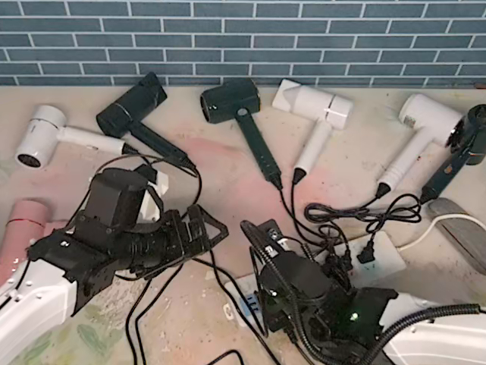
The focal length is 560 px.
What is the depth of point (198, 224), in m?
0.731
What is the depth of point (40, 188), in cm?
107.3
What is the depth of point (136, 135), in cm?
111.5
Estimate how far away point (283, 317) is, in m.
0.672
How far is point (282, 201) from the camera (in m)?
1.044
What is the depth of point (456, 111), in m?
1.115
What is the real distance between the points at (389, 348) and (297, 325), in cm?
10.6
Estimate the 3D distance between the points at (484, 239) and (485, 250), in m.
0.029
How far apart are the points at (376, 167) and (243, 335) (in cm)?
43.4
